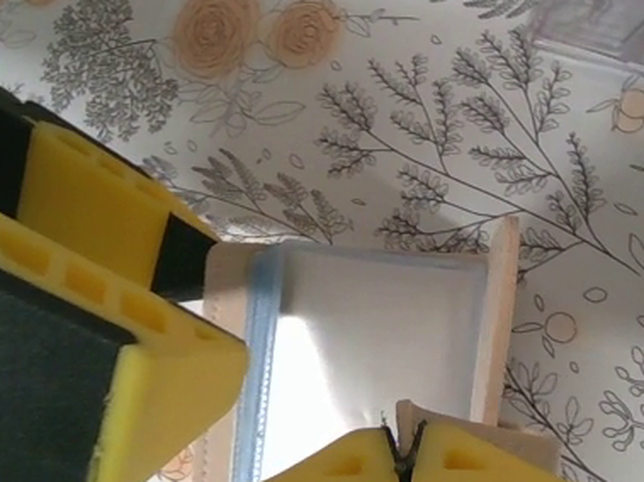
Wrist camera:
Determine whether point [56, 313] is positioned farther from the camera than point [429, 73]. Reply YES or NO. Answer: NO
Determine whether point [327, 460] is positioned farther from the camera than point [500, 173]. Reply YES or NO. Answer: NO
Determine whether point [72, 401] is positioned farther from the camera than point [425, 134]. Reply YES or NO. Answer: NO
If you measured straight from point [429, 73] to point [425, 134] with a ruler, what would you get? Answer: about 2.1 centimetres
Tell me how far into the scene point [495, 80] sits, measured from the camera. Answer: about 20.7 centimetres
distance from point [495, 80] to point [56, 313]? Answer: about 15.2 centimetres
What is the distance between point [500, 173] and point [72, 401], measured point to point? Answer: about 14.0 centimetres
